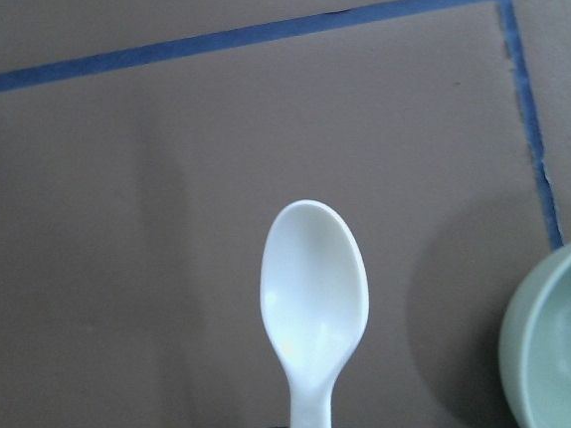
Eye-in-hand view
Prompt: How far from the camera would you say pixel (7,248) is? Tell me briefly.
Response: 9.4 inches, roughly.

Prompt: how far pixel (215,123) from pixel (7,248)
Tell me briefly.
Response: roughly 5.0 inches

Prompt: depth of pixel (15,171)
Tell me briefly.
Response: The camera is 9.5 inches from pixel (15,171).

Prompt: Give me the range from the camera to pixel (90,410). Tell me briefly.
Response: 9.4 inches, roughly.

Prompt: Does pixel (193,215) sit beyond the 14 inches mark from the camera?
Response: no

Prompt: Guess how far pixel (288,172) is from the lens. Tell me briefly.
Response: Approximately 10.0 inches.

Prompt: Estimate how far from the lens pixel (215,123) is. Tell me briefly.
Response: Roughly 9.9 inches.

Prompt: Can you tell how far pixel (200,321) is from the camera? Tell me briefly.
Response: Pixel (200,321) sits about 9.7 inches away.

